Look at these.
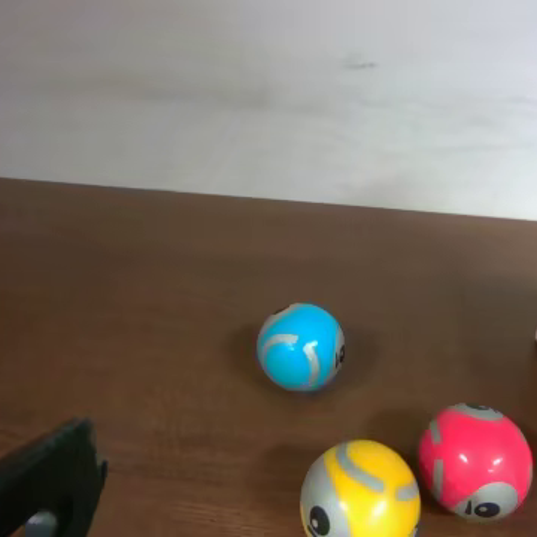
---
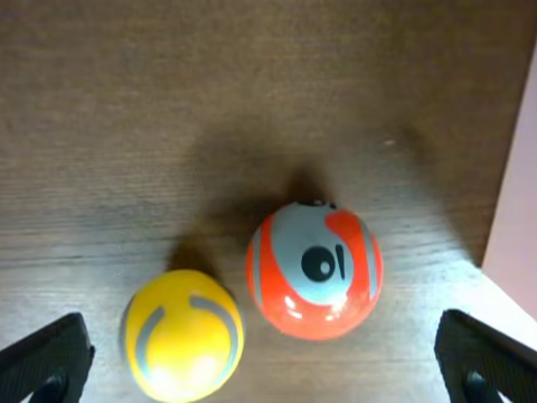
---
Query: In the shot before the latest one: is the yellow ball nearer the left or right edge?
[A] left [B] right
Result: [B] right
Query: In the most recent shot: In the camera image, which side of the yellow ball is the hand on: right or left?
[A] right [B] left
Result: [A] right
